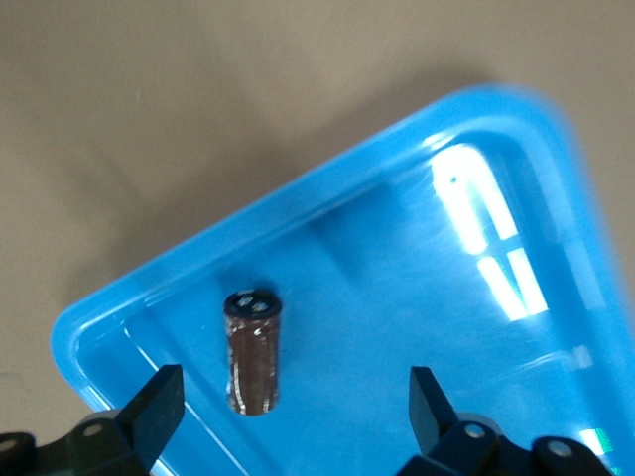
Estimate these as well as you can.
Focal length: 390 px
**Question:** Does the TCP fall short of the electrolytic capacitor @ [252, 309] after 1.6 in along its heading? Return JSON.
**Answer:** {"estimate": false}

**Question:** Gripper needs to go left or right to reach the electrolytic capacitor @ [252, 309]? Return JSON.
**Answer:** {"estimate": "left"}

